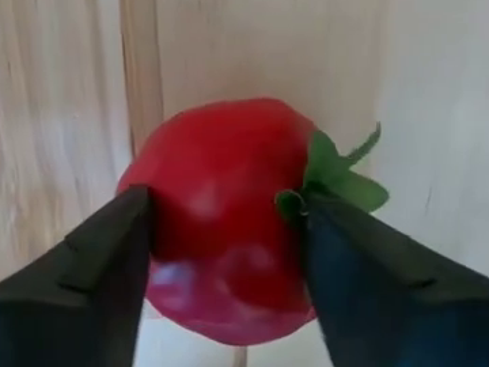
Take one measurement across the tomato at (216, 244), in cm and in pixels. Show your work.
Physical size ≈ 5.8 cm
Opposite edges: (216, 103), (216, 340)
Size in pixels = 340 − 103 = 237 px
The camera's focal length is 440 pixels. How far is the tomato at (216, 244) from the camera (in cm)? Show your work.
Distance from the camera = focal length × physical size ÷ size in pixels = 440 × 5.8 ÷ 237 = 10.8 cm
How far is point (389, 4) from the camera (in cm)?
14.4
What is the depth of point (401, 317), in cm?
6.1
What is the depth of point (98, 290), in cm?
6.0
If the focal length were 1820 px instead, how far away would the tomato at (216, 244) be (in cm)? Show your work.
Distance from the camera = focal length × physical size ÷ size in pixels = 1820 × 5.8 ÷ 237 = 44.5 cm
